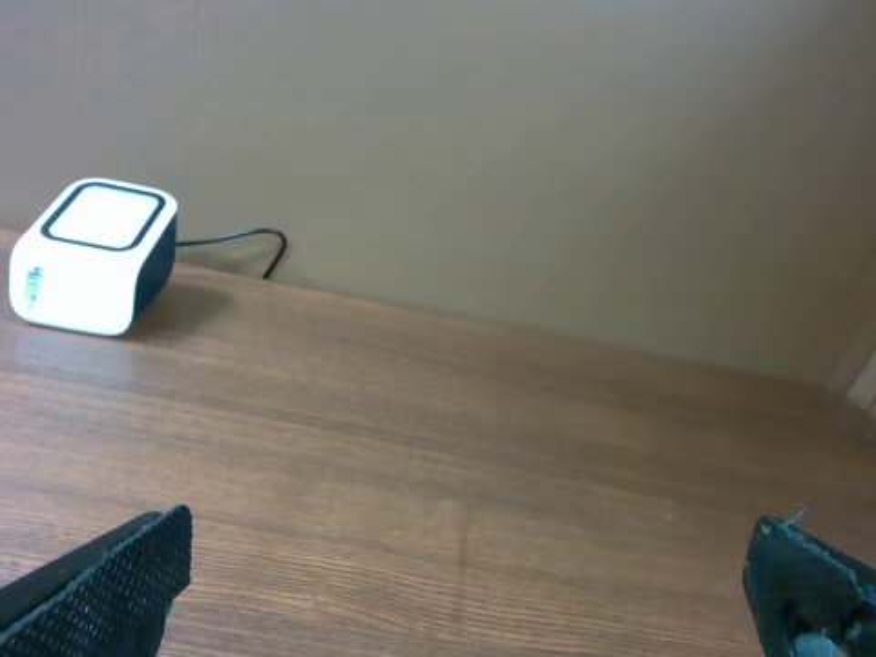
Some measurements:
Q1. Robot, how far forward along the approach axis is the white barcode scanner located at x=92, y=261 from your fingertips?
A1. approximately 34.6 centimetres

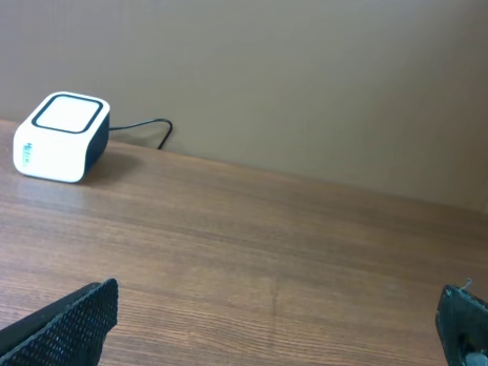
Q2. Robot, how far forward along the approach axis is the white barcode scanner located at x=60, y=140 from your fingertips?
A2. approximately 34.6 centimetres

